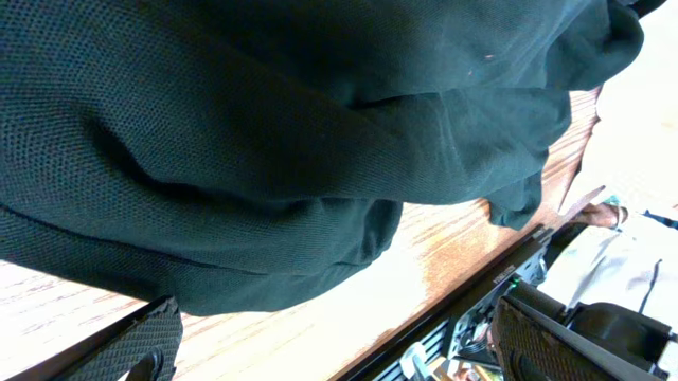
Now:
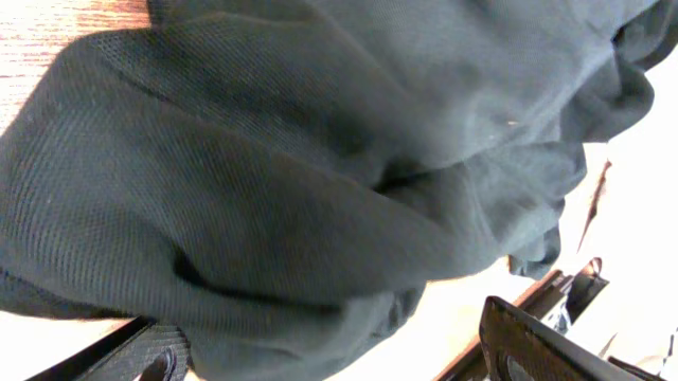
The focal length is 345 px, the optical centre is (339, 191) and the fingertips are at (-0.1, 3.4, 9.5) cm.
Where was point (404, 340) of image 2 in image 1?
[378, 273]
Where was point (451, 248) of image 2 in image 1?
[411, 162]
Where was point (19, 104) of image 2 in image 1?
out of view
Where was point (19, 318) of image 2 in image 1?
out of view
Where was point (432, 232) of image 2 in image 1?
[391, 146]
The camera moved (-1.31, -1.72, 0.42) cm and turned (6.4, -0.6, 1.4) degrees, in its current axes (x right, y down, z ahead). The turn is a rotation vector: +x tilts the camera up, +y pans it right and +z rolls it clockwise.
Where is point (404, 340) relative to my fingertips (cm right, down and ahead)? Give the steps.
Match in image 1: (378, 273)
Lens distortion: small
Without the rotation = (378, 273) rotated by (-6.4, 0.6, -1.4) degrees = (386, 314)
Shift in y = 314 - 340 = -26 px
Pixels from centre = 314 - 191 = 123 px
Depth = (focal length * move down - pixels from centre * move ahead) / shift = (345 * (-1.72) - 123 * 0.42) / (-26) = (-593.4 - 51.66) / (-26) = -645.06 / (-26) = 24.8 cm
Right of the camera = (x - centre x) * depth / focal length = (404 - 339) * 24.8 / 345 = 4.7 cm
Down from the camera = (y - centre y) * depth / focal length = (340 - 191) * 24.8 / 345 = 10.7 cm
From the fingertips = (right, down, depth) - fingertips = (4.7, 10.7, 24.8) - (-0.1, 3.4, 9.5) = (4.8, 7.3, 15.3) cm
Between the fingers? no
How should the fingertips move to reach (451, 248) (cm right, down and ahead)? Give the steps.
Match in image 1: (411, 162)
Lens distortion: small
Without the rotation = (411, 162) rotated by (-6.4, 0.6, -1.4) degrees = (414, 199)
Shift in y = 199 - 248 = -49 px
Pixels from centre = 199 - 191 = 8 px
Depth = (focal length * move down - pixels from centre * move ahead) / shift = (345 * (-1.72) - 8 * 0.42) / (-49) = (-593.4 - 3.36) / (-49) = -596.76 / (-49) = 12.2 cm
Right of the camera = (x - centre x) * depth / focal length = (451 - 339) * 12.2 / 345 = 4.0 cm
Down from the camera = (y - centre y) * depth / focal length = (248 - 191) * 12.2 / 345 = 2.0 cm
From the fingertips = (right, down, depth) - fingertips = (4.0, 2.0, 12.2) - (-0.1, 3.4, 9.5) = (4.1, -1.4, 2.7) cm
Between the fingers? no
